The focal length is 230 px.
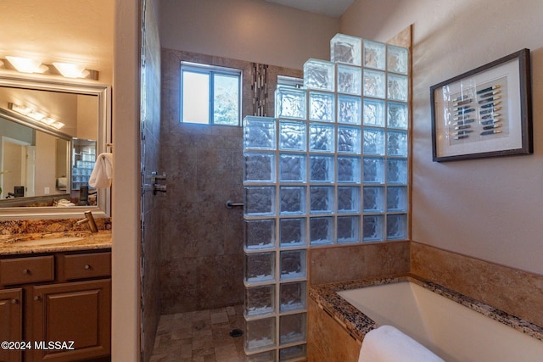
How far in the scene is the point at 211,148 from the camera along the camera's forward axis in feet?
7.36

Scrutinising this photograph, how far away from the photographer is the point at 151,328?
5.48 ft

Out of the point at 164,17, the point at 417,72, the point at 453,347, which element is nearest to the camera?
the point at 453,347

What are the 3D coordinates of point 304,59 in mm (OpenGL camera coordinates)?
(357, 1326, -2533)

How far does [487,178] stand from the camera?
4.26ft

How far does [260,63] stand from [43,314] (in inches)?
102

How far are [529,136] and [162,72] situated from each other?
100 inches

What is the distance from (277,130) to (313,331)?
130 cm

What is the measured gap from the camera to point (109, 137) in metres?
1.96

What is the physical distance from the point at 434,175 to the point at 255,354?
1.68 metres

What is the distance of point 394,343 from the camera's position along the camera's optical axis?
3.02 ft

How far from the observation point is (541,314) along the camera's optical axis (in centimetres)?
109

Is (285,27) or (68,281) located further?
(285,27)

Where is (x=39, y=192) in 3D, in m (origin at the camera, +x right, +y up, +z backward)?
(-1.86, -0.09, -1.86)

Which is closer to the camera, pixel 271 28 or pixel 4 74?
pixel 4 74

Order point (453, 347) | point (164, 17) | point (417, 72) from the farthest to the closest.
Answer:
point (164, 17) → point (417, 72) → point (453, 347)

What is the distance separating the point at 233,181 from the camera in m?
2.32

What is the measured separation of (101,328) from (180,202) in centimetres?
104

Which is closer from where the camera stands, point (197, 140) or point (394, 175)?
point (394, 175)

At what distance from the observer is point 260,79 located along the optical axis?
93.4 inches

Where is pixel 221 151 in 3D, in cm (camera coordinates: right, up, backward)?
(-50, 29, -227)

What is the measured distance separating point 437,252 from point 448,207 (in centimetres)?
33

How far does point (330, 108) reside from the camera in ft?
5.31
